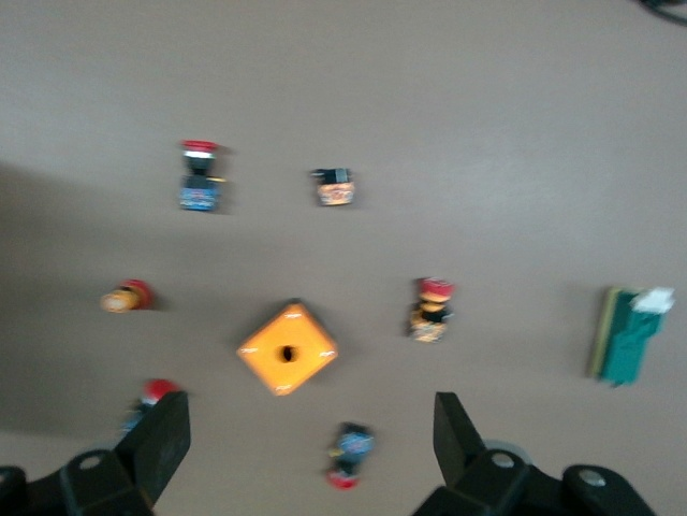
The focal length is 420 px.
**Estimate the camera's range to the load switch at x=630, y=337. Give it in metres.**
The depth is 0.509 metres.

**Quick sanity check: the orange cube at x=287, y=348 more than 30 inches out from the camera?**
no

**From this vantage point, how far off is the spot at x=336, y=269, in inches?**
Maybe 20.3 inches.

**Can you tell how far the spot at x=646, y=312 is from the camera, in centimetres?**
It's 49.5 centimetres away.

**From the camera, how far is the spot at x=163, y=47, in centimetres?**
The depth is 46.7 centimetres.

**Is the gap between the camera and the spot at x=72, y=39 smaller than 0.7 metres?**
yes

